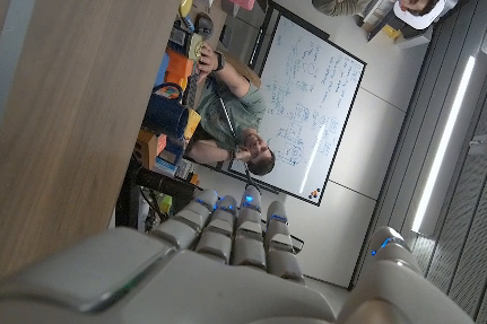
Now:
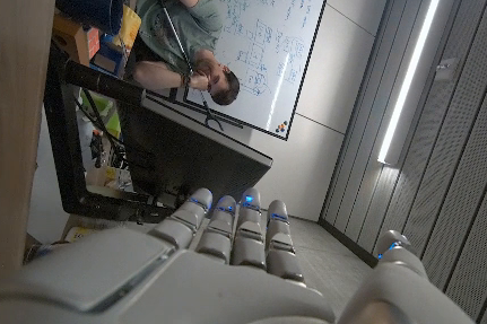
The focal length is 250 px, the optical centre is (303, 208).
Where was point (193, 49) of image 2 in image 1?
[240, 128]
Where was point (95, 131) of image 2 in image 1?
[150, 209]
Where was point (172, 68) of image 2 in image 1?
[221, 145]
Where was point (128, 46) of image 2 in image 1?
[187, 138]
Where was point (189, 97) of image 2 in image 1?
[233, 167]
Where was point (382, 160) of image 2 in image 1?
[416, 230]
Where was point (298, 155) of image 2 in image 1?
[330, 220]
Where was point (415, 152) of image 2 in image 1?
[452, 226]
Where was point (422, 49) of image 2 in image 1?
[453, 126]
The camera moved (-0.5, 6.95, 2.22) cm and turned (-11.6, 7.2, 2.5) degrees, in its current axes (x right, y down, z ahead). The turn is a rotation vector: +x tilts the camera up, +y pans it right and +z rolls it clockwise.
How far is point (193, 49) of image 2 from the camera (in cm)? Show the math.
In image 1: (240, 128)
Lens distortion: small, but non-square pixels can throw off triangulation
Depth by eye ~ 138.4 cm
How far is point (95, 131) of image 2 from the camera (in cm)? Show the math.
In image 1: (150, 209)
Lens distortion: small, but non-square pixels can throw off triangulation
Depth by eye ~ 69.6 cm
